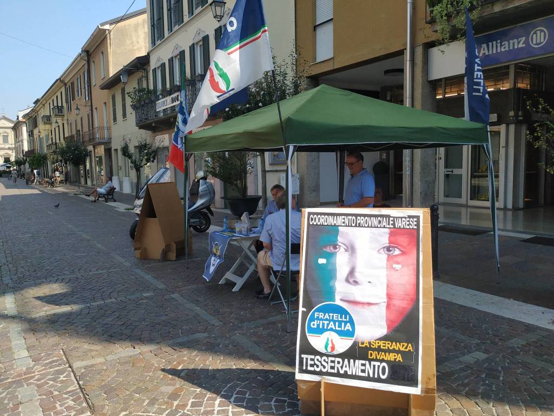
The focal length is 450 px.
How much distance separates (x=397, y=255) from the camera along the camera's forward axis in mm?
2914

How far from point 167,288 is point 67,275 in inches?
77.7

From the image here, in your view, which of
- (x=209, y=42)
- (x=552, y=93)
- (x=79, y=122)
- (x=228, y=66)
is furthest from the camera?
(x=79, y=122)

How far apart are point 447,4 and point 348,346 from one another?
7.99 m

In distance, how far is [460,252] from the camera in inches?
295

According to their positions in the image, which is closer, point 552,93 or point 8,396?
point 8,396

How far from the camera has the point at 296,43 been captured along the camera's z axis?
13.7 meters

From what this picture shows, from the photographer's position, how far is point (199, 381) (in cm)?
347

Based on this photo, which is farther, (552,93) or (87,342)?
(552,93)

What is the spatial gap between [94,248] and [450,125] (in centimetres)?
720

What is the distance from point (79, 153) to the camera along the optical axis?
109ft

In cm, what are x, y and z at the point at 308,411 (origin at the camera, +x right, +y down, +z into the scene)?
(21, 133, 295)

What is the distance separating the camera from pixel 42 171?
6956cm

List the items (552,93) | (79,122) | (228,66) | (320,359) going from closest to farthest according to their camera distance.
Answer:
(320,359) → (228,66) → (552,93) → (79,122)

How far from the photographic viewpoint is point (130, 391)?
336 centimetres

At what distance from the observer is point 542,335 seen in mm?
4137

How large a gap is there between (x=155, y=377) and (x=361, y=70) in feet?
36.3

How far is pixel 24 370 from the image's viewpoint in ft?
12.3

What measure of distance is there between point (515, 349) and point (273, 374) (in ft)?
6.87

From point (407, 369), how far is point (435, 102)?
350 inches

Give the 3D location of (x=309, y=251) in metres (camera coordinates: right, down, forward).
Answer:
(0.22, 0.30, 3.13)

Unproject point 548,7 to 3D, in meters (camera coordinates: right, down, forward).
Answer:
(4.79, -3.53, 7.96)

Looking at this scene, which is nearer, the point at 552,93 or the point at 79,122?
the point at 552,93
